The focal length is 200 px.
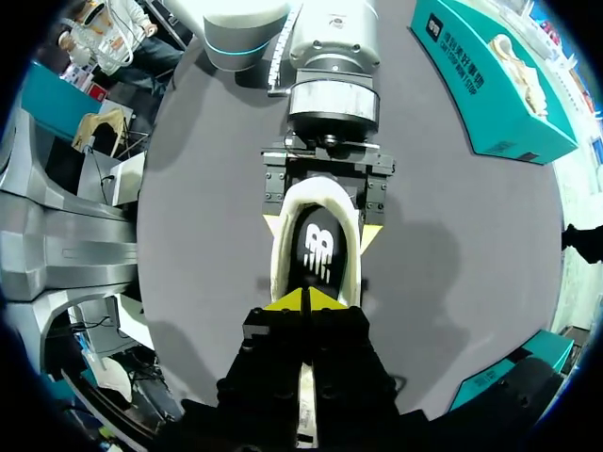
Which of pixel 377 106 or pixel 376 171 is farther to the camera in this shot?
pixel 376 171

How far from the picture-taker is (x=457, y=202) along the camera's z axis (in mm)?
222

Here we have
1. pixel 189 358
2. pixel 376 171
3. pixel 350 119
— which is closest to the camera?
pixel 350 119

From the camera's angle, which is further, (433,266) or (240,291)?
(240,291)

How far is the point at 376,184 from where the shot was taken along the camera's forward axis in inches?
7.42

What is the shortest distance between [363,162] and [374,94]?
0.238 feet

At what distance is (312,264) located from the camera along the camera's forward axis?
20.2cm

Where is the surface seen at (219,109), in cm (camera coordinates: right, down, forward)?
(-15.4, -19.0, 29.5)

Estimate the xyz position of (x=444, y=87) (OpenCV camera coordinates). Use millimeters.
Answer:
(255, -239, 242)

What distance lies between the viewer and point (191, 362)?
0.813 feet

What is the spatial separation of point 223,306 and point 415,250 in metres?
0.275

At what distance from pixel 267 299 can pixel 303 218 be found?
125 mm

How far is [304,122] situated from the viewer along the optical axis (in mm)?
125

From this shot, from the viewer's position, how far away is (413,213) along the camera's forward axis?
231 mm

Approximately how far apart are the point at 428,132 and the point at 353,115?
0.214 metres

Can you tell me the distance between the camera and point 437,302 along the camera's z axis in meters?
0.210

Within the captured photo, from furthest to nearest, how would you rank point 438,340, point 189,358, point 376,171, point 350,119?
point 189,358 → point 438,340 → point 376,171 → point 350,119

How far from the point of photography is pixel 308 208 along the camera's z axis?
203 millimetres

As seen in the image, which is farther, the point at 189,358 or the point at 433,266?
the point at 189,358

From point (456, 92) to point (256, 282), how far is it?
0.448 m

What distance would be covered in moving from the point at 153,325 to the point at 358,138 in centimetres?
46.5

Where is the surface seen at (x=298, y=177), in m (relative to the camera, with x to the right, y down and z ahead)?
(-0.010, -0.051, 0.259)

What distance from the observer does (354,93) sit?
0.339 ft
